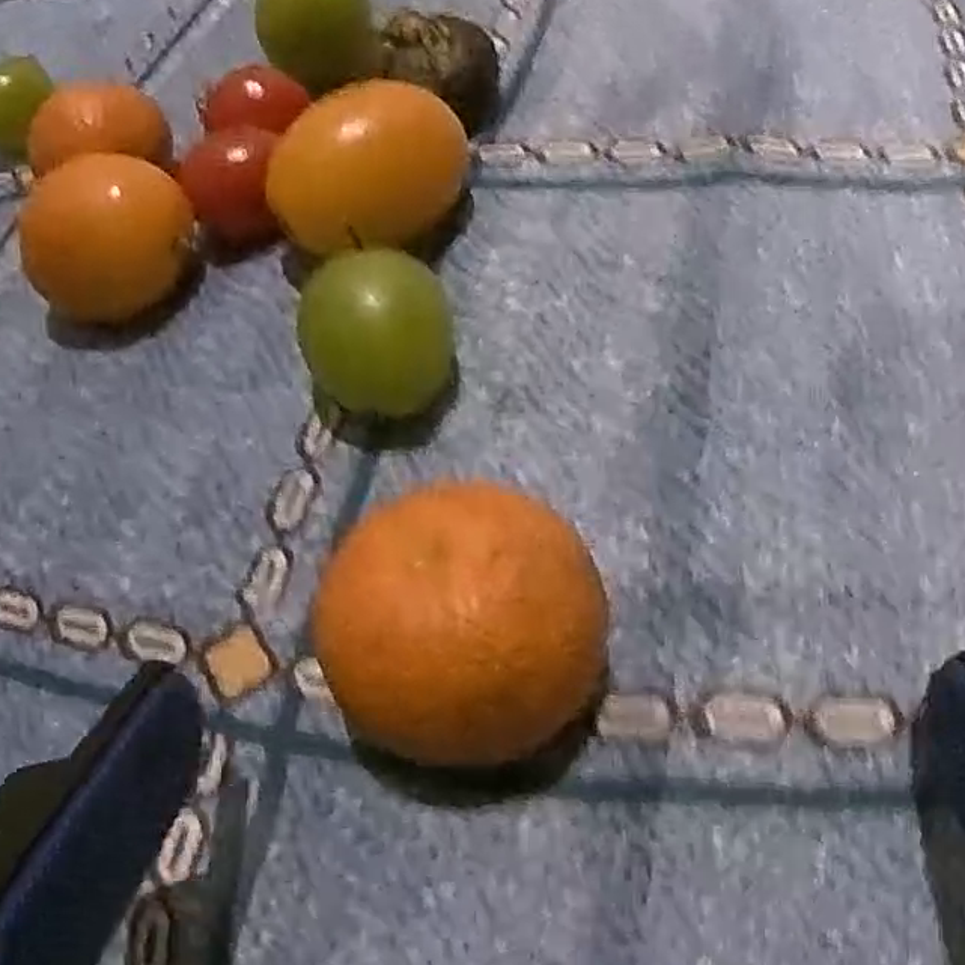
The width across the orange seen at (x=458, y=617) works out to 0.04 m.
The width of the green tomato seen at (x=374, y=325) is 0.03 m.
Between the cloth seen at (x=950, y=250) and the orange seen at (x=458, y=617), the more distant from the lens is the cloth.
